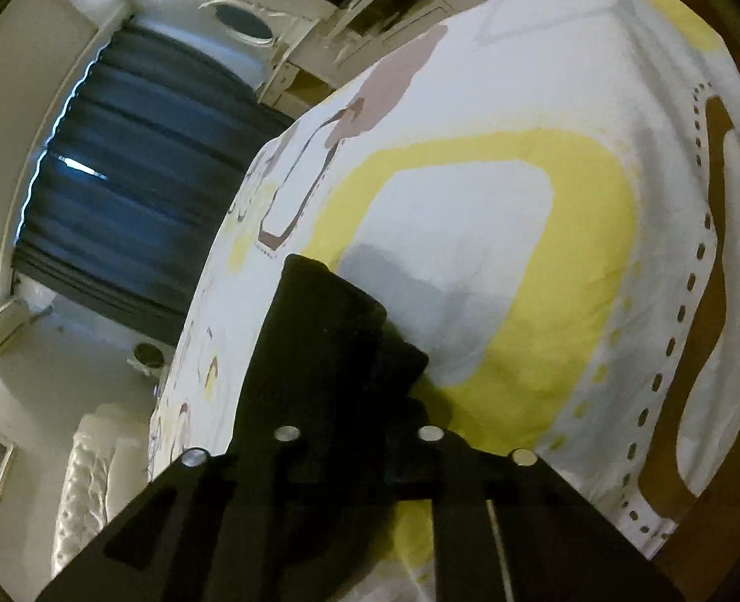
The difference in camera distance, the spot at column 391, row 246 minus the spot at column 460, row 327, is 5 cm.
The camera is separated from the spot at column 407, row 455 by 7 cm.
The distance between the lens and the spot at column 125, row 229 is 221 cm.
